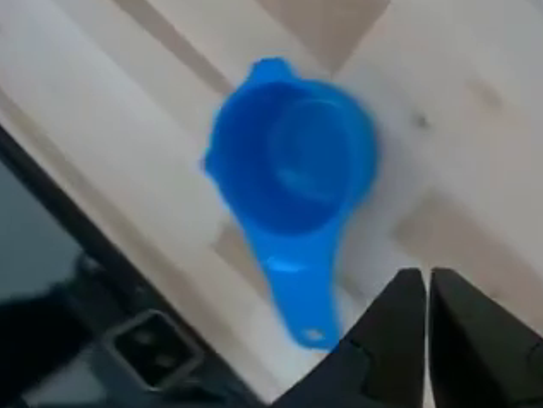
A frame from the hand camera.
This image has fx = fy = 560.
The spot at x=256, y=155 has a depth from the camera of 28cm.
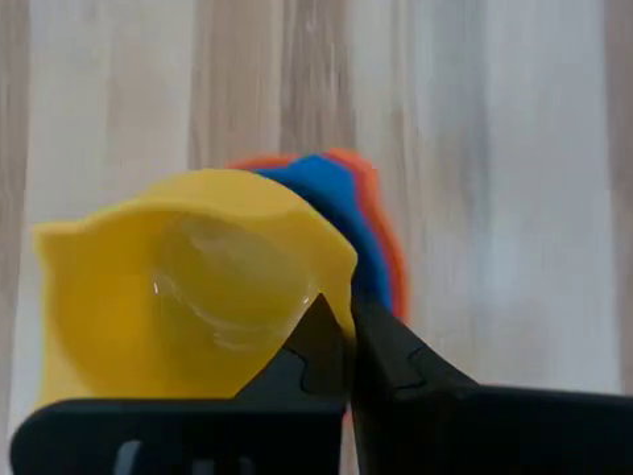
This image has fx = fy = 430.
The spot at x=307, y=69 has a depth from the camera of 19cm.
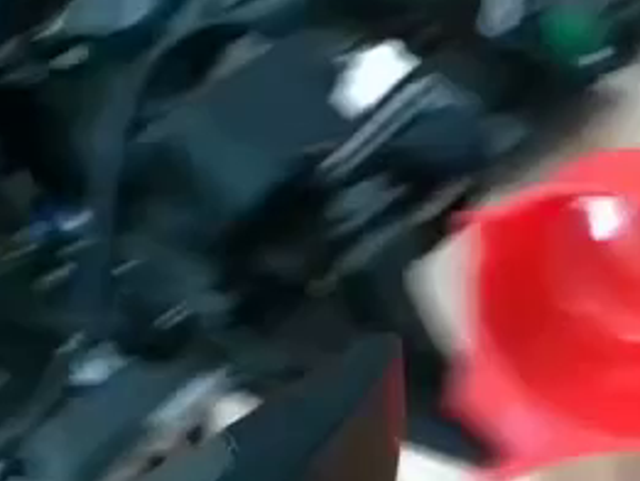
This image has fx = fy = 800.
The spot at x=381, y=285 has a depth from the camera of 26cm.
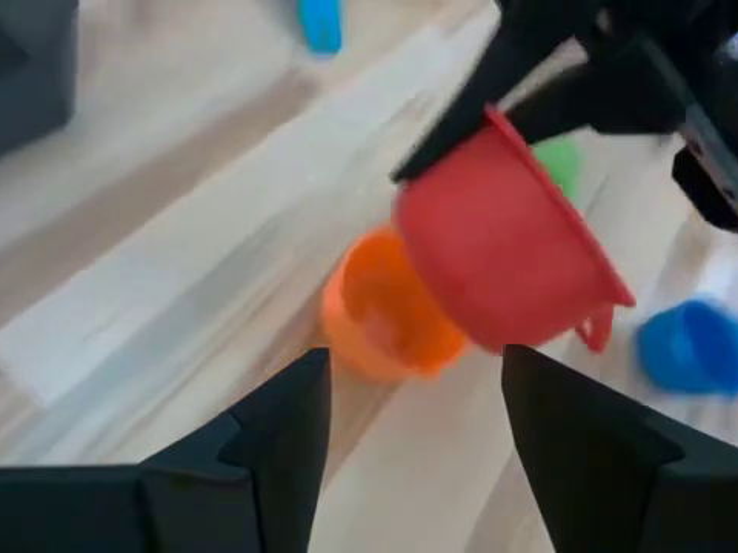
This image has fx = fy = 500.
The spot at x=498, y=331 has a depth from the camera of 18cm.
